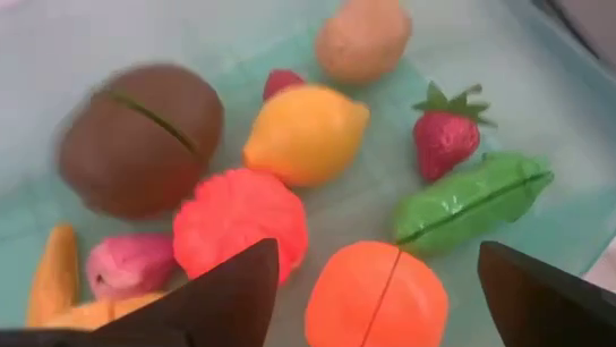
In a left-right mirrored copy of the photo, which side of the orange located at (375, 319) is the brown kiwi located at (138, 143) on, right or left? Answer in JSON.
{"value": "right"}
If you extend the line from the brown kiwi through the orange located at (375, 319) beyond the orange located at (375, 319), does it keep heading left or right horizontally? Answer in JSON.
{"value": "right"}
